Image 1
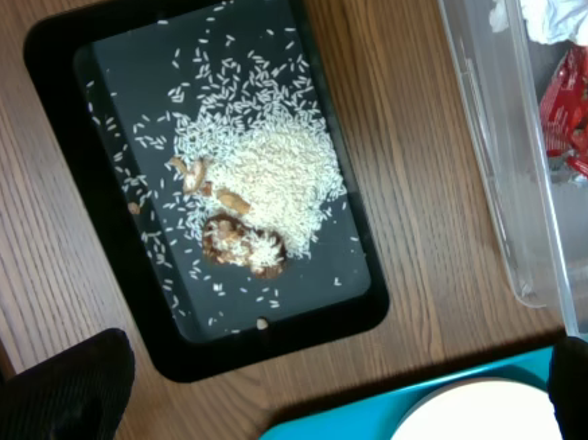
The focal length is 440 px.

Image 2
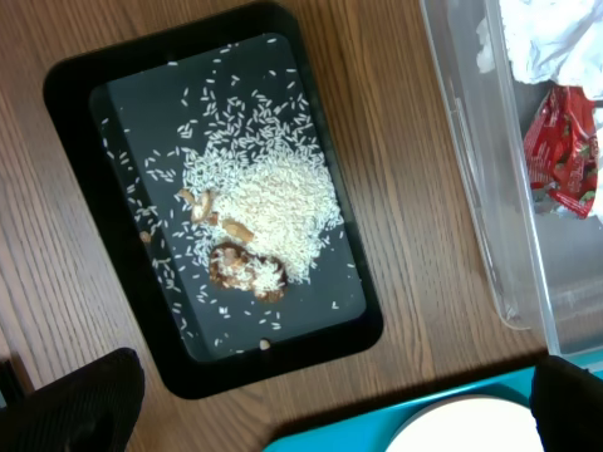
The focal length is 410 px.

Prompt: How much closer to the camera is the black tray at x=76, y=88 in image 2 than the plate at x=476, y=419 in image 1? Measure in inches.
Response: 3.6 in

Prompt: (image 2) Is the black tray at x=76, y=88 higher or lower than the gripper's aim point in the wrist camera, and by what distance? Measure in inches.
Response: 1.3 in up

